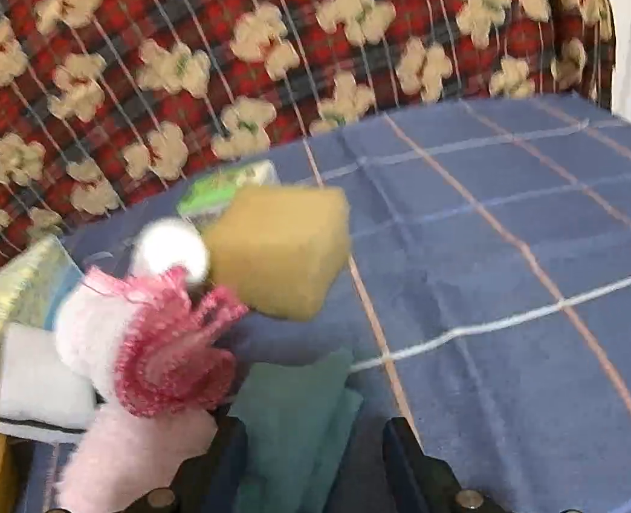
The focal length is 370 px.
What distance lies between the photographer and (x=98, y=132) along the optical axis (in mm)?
333

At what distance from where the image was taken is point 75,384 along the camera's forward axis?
0.149m

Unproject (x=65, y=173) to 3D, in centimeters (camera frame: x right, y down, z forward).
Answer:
(-27.7, -10.8, 34.5)

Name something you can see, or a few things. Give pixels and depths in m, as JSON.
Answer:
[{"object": "teal cloth", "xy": [296, 447], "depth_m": 0.105}]

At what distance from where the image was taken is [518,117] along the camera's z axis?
32.6cm

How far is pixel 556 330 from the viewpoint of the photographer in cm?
13.5

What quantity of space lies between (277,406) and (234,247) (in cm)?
8.3

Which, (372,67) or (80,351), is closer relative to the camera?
(80,351)

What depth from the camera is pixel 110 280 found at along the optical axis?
6.60 inches

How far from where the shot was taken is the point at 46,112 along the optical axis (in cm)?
29.5

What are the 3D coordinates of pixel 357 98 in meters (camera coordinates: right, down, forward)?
(0.044, -0.172, 0.374)

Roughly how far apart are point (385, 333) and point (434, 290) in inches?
1.37

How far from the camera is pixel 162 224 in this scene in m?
0.162

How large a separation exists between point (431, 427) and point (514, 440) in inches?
1.25

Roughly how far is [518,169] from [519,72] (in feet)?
0.723

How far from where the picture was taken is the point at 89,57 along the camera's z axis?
0.280m

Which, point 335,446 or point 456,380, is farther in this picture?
point 456,380
